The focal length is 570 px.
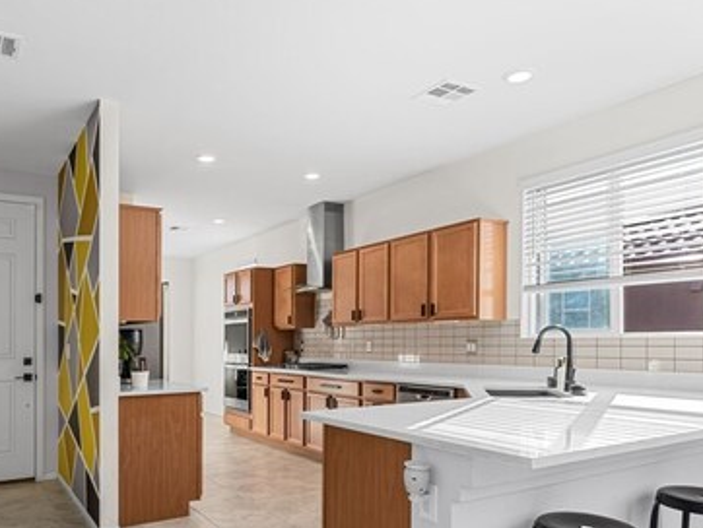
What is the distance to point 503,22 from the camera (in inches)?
119

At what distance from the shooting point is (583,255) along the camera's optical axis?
4396mm

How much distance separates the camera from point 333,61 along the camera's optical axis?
329cm

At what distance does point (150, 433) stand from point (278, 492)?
1.36 m

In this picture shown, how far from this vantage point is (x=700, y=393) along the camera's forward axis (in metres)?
3.50

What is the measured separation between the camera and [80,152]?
397 centimetres

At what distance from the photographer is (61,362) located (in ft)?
14.6

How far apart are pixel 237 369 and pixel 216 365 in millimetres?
1990

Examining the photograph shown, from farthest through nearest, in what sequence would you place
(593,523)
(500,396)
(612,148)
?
(612,148) > (500,396) > (593,523)

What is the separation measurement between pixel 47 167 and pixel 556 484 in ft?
14.6

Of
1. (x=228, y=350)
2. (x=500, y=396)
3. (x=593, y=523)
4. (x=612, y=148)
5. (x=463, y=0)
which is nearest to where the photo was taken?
(x=593, y=523)

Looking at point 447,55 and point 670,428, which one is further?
point 447,55

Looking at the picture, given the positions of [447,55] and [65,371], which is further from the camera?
[65,371]

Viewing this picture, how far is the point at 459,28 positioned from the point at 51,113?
2490mm

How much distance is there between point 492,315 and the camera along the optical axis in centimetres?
471

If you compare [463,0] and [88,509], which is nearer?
[463,0]

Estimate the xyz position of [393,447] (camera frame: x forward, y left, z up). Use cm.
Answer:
(202, -14, -66)

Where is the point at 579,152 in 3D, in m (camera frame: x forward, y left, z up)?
(4.37, -1.49, 0.71)

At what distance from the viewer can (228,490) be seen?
442 cm

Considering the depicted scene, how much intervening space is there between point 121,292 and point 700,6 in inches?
138

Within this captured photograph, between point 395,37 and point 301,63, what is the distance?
1.69 ft

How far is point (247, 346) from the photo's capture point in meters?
7.11

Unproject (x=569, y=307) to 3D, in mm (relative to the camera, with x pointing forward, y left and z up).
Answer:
(4480, -1536, -355)
